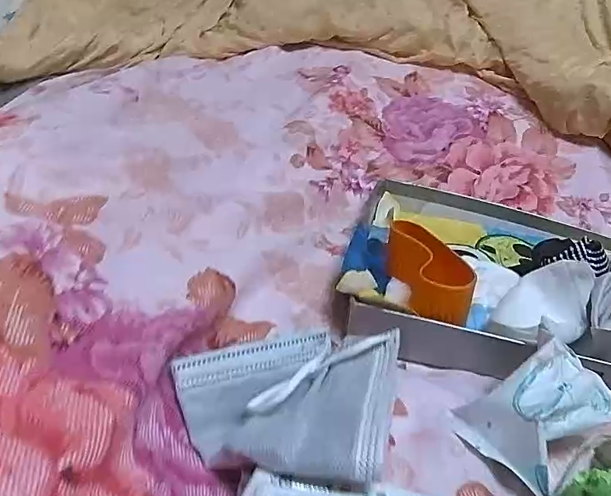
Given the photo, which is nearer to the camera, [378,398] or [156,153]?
[378,398]

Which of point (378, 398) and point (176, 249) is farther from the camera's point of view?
point (176, 249)

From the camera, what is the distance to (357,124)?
64.7 centimetres

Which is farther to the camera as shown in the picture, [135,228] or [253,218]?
[253,218]

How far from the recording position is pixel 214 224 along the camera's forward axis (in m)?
0.406

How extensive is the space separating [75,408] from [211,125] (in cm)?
38.9

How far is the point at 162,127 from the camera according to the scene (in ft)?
1.606

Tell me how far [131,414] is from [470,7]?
76.8cm

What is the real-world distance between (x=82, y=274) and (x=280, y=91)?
0.429 metres

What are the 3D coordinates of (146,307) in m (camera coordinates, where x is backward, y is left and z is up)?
(-0.285, 0.080, -0.028)

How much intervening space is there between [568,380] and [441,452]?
82 mm

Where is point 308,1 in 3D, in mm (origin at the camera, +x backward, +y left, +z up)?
(-741, 0, 335)

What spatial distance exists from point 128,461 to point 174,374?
5.8cm

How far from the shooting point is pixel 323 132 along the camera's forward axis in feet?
2.014

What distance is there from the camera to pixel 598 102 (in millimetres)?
662

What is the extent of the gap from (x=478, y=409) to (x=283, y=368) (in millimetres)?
120

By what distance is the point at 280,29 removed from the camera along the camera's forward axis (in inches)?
28.33

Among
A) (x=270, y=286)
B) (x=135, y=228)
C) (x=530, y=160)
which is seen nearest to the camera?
(x=135, y=228)

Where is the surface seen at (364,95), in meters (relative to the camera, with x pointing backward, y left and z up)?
(-0.680, -0.067, 0.184)

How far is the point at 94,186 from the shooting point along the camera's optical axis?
1.113ft

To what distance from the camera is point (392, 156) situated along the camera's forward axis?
0.646 metres

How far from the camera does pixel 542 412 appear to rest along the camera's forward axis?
282 mm

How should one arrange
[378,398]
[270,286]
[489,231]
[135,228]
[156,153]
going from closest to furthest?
[378,398] < [135,228] < [270,286] < [156,153] < [489,231]
